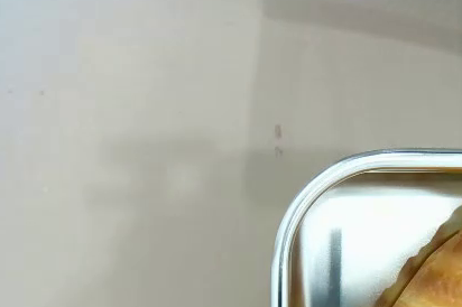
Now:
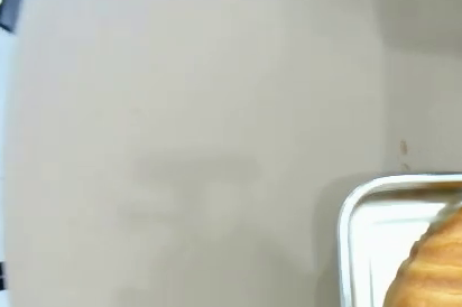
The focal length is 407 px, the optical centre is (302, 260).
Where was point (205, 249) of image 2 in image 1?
[86, 233]
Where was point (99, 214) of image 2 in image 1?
[1, 197]
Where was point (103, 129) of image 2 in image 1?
[9, 119]
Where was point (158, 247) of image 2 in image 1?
[47, 229]
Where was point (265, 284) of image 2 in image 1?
[136, 268]
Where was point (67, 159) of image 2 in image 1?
out of view
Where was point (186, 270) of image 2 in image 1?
[69, 252]
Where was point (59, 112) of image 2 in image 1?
out of view
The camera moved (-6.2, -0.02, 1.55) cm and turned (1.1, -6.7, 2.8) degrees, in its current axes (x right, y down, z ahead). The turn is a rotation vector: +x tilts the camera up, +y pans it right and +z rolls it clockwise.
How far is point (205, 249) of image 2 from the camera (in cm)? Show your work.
In image 1: (86, 233)
Lens distortion: too large to triangulate
Estimated depth ≈ 27.8 cm
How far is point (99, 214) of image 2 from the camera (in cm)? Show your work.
In image 1: (1, 197)
Lens distortion: too large to triangulate
Estimated depth ≈ 27.4 cm
